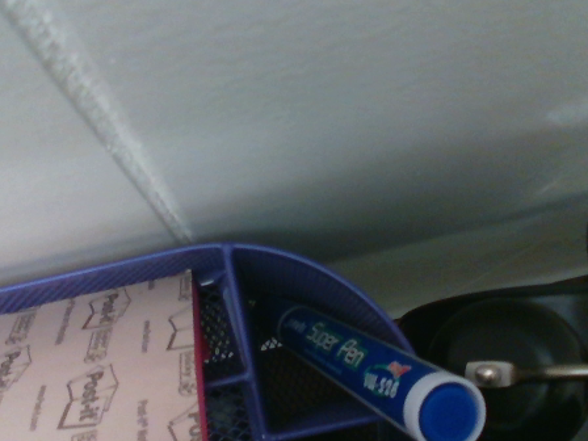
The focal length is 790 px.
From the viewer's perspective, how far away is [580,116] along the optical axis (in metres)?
0.20

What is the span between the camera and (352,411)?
0.22 m

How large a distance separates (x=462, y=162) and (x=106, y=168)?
104 millimetres

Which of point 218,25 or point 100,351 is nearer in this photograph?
point 218,25

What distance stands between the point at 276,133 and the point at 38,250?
0.264 ft

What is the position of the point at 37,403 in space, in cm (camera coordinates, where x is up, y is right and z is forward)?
(-4.6, -6.4, 19.7)

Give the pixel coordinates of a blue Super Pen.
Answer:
[379, 378]

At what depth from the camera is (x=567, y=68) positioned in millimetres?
166

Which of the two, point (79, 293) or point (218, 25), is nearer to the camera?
point (218, 25)

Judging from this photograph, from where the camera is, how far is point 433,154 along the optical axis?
0.20 metres

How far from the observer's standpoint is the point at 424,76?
14.9cm

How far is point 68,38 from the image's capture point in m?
0.10

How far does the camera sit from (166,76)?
0.12 meters

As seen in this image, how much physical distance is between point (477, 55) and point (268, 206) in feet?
0.28

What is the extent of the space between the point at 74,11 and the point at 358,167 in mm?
111

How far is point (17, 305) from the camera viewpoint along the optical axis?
0.24 metres

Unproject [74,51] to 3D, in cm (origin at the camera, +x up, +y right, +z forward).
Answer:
(2.3, -3.0, 10.7)

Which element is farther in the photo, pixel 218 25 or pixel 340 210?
pixel 340 210
